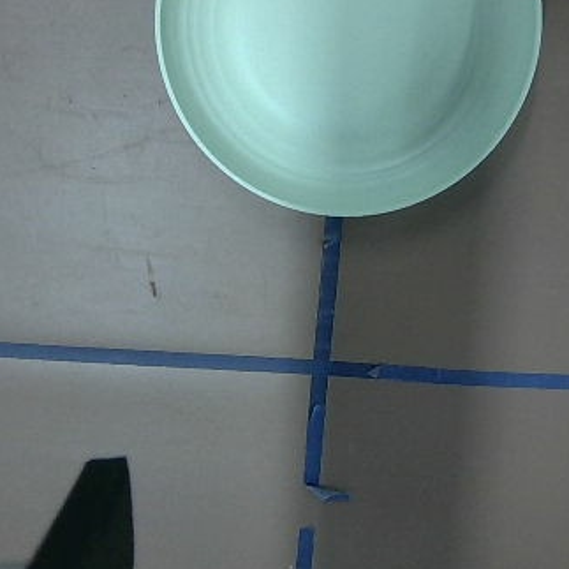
| claw tip to the plate at (347, 23) distance (inches) | 12.5 |
